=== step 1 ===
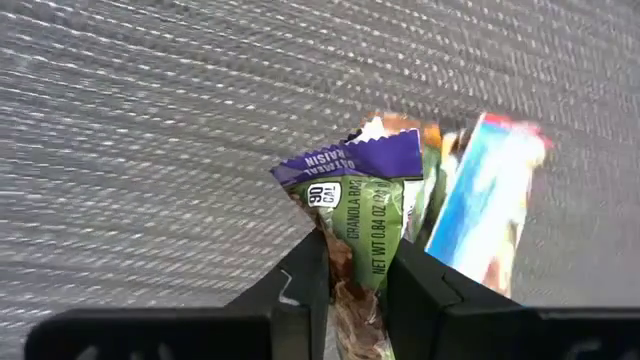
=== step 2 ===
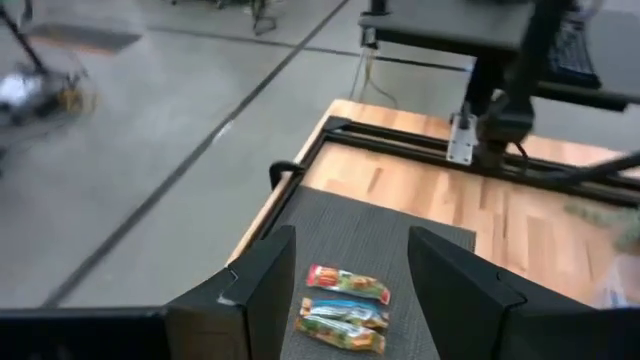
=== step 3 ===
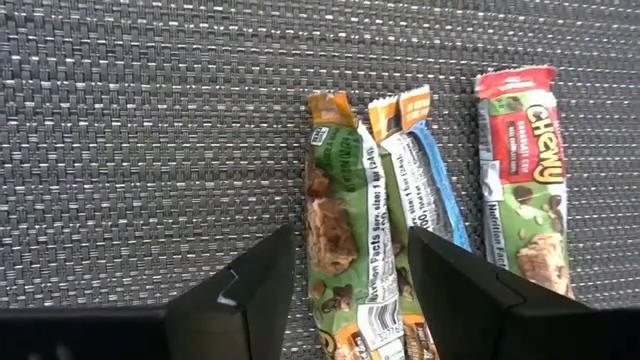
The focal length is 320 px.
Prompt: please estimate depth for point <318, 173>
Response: 11.9 centimetres

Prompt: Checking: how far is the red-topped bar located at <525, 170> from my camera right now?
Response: 13.5 centimetres

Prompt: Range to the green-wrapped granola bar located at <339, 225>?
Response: 11.7 centimetres

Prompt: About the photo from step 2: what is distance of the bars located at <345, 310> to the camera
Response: 48.6 centimetres

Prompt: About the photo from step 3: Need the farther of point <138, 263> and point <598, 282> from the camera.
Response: Point <598, 282>

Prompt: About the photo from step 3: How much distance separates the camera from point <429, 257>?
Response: 8.7 centimetres

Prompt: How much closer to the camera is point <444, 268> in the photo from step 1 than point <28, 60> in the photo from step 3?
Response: 3.6 centimetres

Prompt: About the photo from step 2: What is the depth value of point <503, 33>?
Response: 85.6 centimetres

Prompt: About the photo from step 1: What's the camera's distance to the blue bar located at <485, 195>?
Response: 15.7 centimetres

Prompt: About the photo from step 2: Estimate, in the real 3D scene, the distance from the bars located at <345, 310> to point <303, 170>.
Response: 31.2 centimetres

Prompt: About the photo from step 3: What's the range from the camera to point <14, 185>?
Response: 11.3 centimetres

